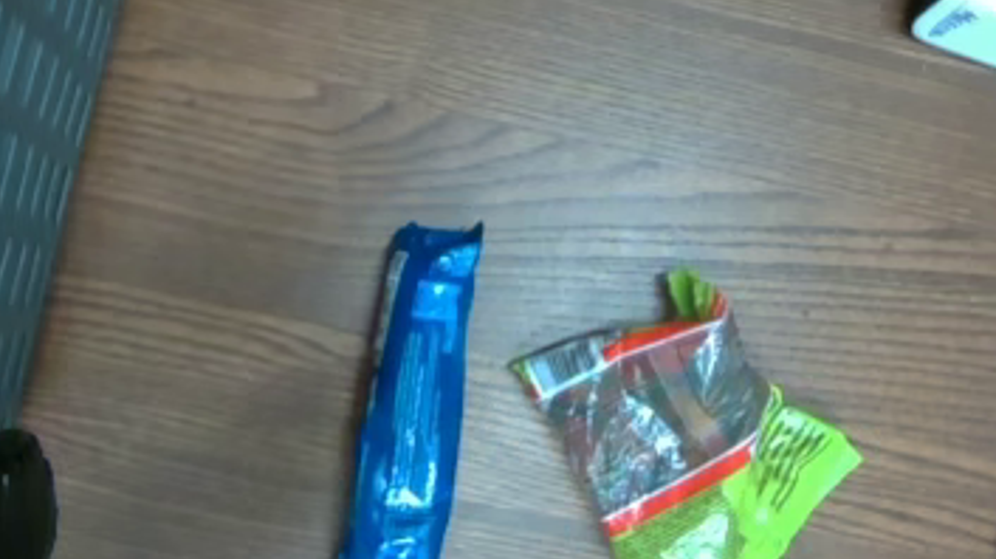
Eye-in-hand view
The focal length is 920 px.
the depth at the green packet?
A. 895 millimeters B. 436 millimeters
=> B. 436 millimeters
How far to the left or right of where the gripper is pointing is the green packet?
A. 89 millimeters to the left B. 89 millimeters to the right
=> B. 89 millimeters to the right
